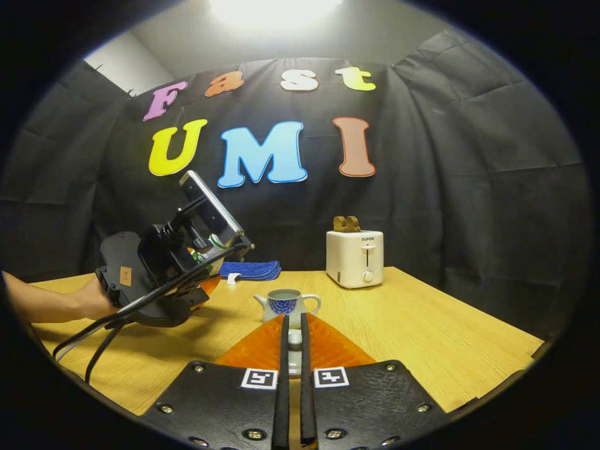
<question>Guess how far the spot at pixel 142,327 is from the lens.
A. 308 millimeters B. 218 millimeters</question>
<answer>B.</answer>
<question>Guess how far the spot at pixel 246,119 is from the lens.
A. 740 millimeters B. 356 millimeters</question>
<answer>A.</answer>
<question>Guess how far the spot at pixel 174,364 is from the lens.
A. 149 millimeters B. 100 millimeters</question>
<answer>A.</answer>
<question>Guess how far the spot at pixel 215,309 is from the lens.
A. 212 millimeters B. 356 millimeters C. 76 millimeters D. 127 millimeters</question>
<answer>B.</answer>
